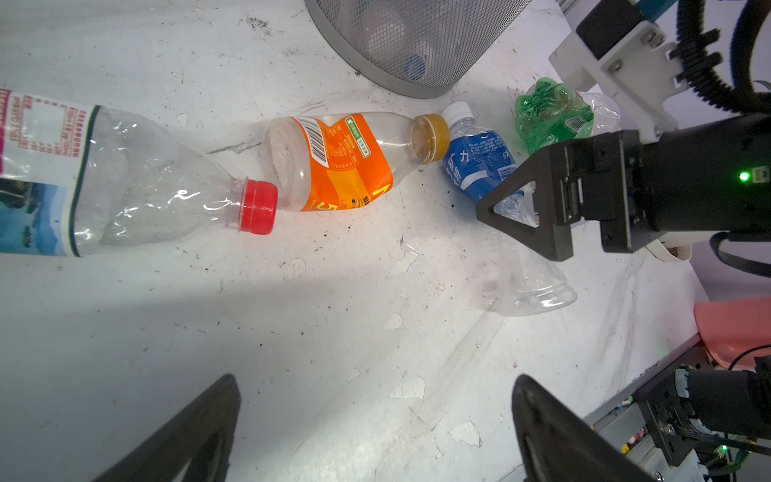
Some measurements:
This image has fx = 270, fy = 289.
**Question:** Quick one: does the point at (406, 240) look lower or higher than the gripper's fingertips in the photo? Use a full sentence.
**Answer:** The point at (406, 240) is higher in the photo.

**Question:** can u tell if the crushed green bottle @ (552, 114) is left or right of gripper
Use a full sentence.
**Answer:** The crushed green bottle @ (552, 114) is positioned to the gripper's right.

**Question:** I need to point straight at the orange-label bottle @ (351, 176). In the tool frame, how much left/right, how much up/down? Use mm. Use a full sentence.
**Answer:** The sideways and vertical offset from the gripper's axis to the orange-label bottle @ (351, 176) is 18 mm to the left and 33 mm up.

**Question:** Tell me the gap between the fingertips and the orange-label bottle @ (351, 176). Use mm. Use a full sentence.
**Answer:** The distance from the fingertips to the orange-label bottle @ (351, 176) is 150 mm.

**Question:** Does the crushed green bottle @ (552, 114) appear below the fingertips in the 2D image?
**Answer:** No.

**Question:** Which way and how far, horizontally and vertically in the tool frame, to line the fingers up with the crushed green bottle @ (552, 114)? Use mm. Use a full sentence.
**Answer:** The in-plane displacement from the gripper axis to the crushed green bottle @ (552, 114) amounts to 213 mm to the right and 65 mm up.

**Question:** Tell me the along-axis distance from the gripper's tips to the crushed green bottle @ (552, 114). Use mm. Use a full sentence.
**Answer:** The axial distance from the jaws to the crushed green bottle @ (552, 114) is 287 mm.

